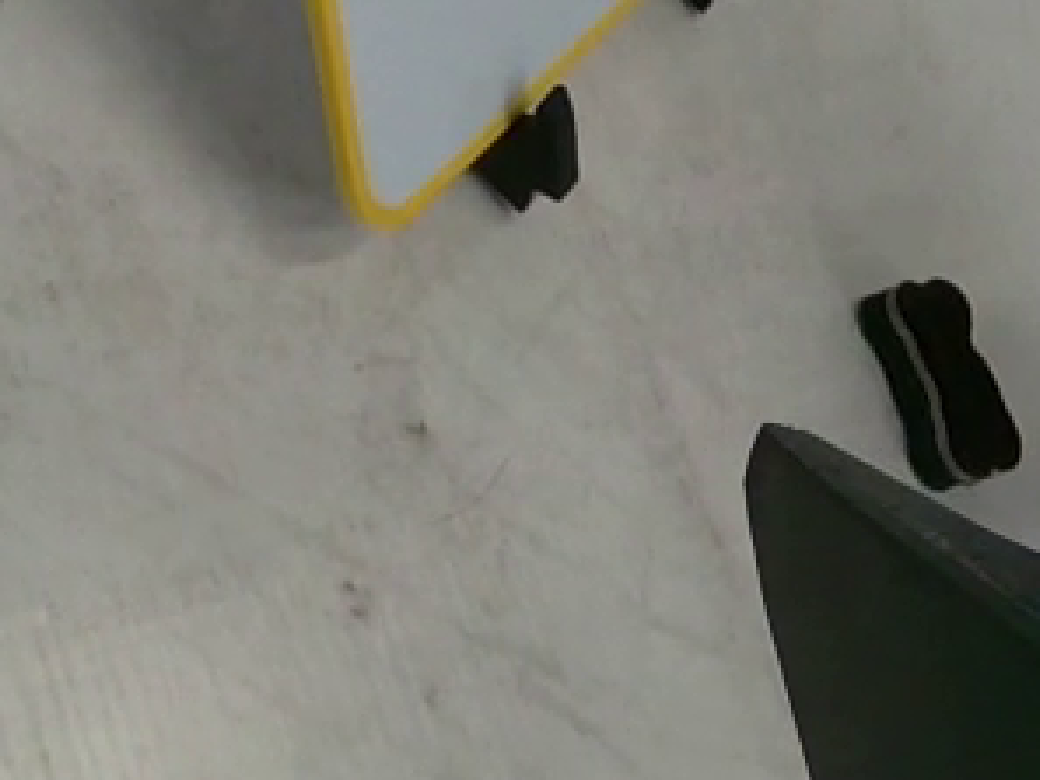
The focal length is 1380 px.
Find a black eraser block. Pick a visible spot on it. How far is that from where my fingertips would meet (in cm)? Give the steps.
Where the fingertips would meet: pixel (345, 460), depth ≈ 14.9 cm
Black eraser block: pixel (961, 435), depth ≈ 45.9 cm
Forward = object depth - fingertip depth = 45.9 - 14.9 = 31.0 cm
Right of the fingertips ≈ 20.3 cm
Down from the fingertips ≈ 2.8 cm
Straight-line distance = √(forward² + right² + down²) = √(31.0² + 20.3² + 2.8²) = 37.2 cm
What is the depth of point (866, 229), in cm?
50.7
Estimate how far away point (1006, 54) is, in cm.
63.2
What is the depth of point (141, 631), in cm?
29.3
